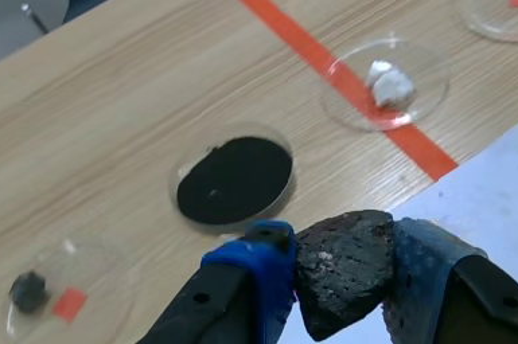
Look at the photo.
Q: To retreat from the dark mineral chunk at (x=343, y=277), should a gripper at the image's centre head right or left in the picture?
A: left
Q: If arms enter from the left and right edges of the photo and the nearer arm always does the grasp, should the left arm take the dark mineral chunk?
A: no
